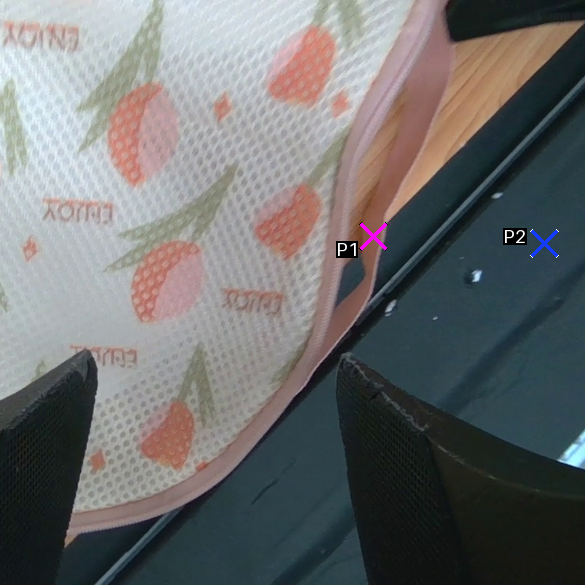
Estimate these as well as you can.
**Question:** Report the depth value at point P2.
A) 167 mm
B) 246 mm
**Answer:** B

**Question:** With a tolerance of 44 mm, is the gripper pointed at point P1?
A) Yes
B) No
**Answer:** B

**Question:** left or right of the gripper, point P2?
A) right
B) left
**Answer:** A

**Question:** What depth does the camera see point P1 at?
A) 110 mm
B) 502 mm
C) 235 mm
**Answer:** C

